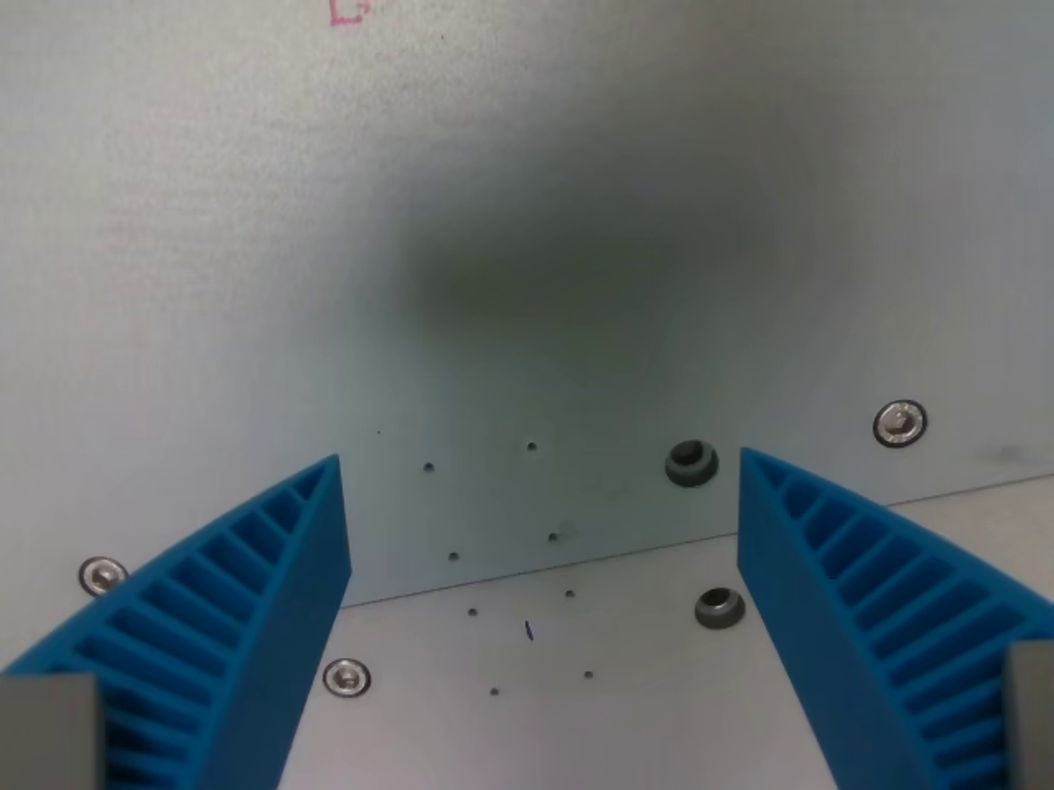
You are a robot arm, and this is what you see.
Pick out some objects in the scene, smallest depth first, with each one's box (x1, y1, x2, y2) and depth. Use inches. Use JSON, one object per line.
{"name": "silver metal screw", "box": [873, 400, 927, 448], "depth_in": 13.4}
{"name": "black rubber grommet", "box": [665, 439, 720, 487], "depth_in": 13.6}
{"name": "silver metal screw", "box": [79, 556, 128, 597], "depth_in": 14.1}
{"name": "black rubber grommet", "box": [695, 588, 746, 630], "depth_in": 14.5}
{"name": "silver metal screw", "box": [323, 658, 372, 698], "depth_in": 14.9}

